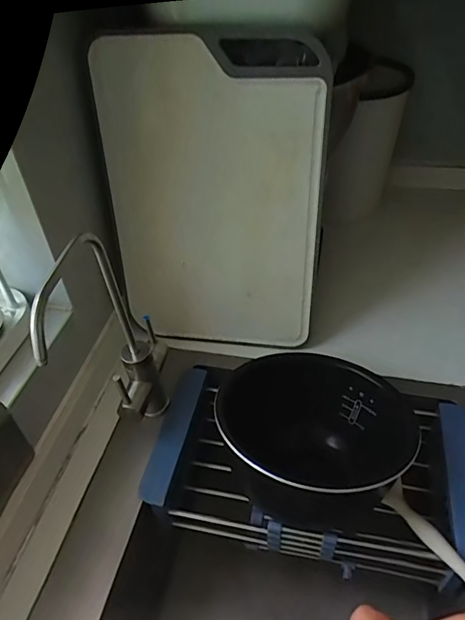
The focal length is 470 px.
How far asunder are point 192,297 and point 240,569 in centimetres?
39.4

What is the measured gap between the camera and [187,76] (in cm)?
47.8

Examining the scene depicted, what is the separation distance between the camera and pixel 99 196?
58.1cm

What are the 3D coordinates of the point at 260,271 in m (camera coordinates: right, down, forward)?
(0.036, -0.050, 0.603)

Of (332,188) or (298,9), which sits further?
(332,188)

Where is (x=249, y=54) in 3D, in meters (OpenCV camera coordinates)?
(0.018, -0.259, 0.475)

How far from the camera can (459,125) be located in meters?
0.779

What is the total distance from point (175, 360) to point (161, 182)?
9.70 inches

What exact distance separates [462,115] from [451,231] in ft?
1.104

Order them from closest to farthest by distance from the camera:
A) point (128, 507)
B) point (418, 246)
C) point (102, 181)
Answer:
1. point (128, 507)
2. point (102, 181)
3. point (418, 246)

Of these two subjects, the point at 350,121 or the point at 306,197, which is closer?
the point at 306,197

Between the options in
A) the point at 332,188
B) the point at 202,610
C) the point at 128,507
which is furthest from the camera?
the point at 332,188

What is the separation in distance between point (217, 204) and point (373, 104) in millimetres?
291

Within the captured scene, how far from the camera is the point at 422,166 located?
91.0 cm

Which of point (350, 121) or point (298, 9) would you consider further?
point (350, 121)

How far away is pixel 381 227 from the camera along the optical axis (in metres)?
1.032

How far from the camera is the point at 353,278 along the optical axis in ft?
3.755

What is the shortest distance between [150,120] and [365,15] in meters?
0.301

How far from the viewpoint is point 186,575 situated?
66.8 centimetres

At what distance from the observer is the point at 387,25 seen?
56.1cm

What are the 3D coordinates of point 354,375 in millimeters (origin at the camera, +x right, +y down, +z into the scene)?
(154, 83, 592)

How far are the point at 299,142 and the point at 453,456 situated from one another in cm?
39.5

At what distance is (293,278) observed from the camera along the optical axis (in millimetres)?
601
